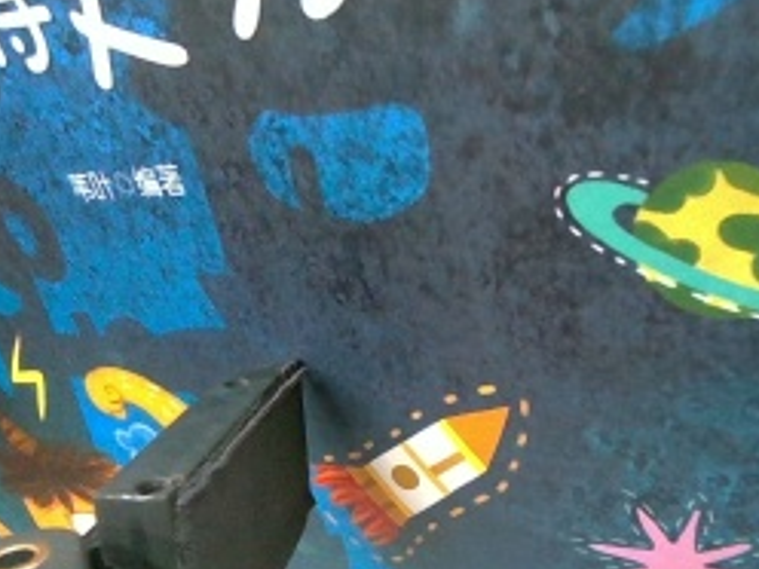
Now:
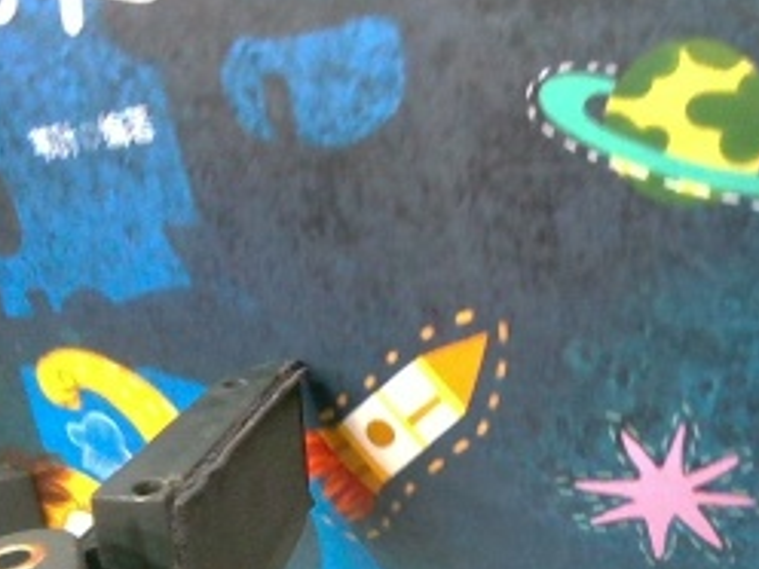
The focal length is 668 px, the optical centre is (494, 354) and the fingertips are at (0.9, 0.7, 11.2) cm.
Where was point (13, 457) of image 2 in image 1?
[68, 450]
